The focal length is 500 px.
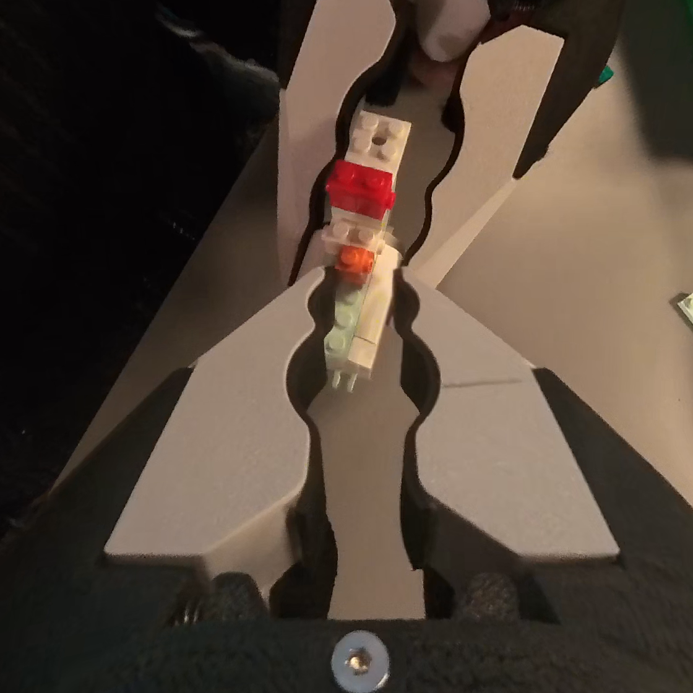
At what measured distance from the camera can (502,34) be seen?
136 mm

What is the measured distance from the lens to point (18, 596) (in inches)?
2.50

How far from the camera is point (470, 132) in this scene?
14.6 cm

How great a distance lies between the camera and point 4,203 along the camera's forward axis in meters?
0.192

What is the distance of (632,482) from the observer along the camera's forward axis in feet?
0.238

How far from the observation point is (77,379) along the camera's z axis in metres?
0.290

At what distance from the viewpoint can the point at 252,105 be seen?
0.382 metres

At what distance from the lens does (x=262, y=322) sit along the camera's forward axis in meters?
0.109

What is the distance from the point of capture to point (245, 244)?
22.8cm

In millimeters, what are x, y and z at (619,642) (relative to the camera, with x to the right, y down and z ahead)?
(30, 32, 56)
